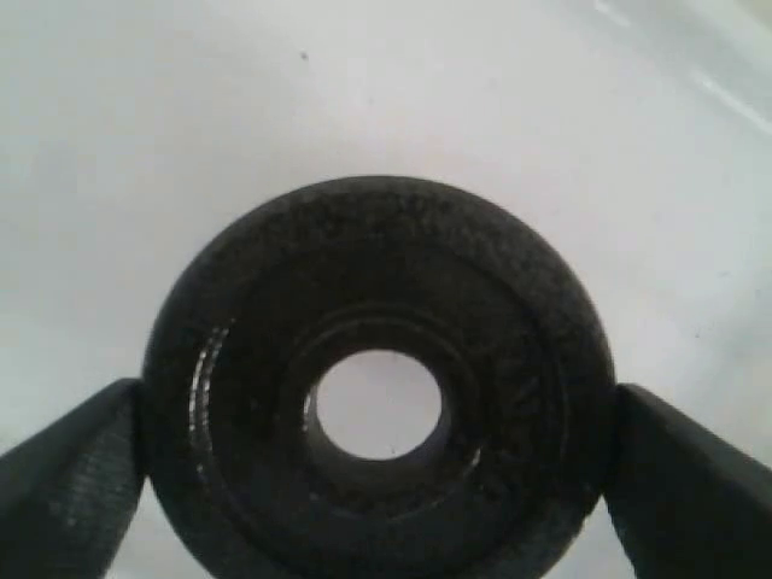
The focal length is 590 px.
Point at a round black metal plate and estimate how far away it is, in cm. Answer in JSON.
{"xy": [341, 268], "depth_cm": 10.2}
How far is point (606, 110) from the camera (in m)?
0.150
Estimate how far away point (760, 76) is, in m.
0.148
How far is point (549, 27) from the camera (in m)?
0.146
